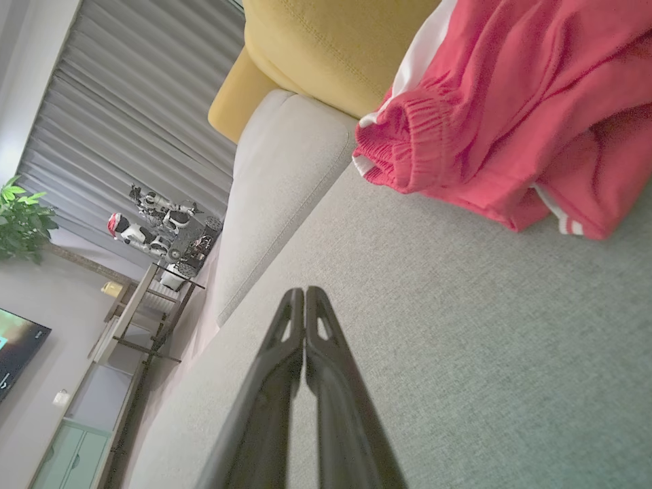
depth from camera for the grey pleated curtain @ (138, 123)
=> About 3.44m from the camera.
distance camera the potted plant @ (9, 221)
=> About 2.75m from the camera.
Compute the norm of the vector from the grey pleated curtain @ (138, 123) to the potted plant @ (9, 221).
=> Approximately 1.53m.
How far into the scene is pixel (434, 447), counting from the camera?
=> 0.16m.
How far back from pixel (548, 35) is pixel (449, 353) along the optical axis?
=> Looks like 0.03m.
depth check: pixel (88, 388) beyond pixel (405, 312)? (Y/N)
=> Y.
